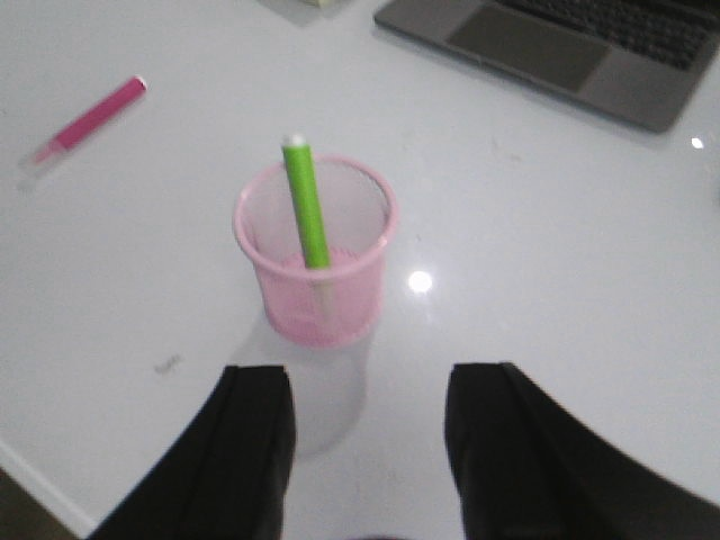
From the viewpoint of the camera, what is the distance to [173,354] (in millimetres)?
362

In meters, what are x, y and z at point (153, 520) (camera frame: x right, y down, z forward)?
(-0.027, 0.035, 0.074)

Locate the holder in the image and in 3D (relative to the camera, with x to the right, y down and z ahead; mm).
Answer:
(347, 302), at (-5, 26, 316)

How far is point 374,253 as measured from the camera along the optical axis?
0.933 feet

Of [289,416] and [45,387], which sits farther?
[45,387]

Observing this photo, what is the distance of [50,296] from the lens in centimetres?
38.7

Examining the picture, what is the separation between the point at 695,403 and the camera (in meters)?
0.343

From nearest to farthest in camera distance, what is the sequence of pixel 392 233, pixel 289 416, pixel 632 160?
pixel 289 416 → pixel 392 233 → pixel 632 160

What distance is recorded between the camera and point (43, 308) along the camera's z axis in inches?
15.04

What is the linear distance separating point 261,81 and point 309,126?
3.00 inches

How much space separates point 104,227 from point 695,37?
1.836 feet

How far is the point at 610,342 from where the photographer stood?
14.38 inches

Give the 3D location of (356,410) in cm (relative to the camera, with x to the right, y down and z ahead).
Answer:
(0.0, 9.4, 34.1)

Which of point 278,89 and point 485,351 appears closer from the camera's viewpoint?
point 485,351

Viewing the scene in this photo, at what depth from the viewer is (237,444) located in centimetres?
8.9

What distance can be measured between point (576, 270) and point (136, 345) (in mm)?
307

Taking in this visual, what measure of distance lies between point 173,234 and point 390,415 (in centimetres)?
21.0

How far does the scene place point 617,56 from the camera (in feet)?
1.695
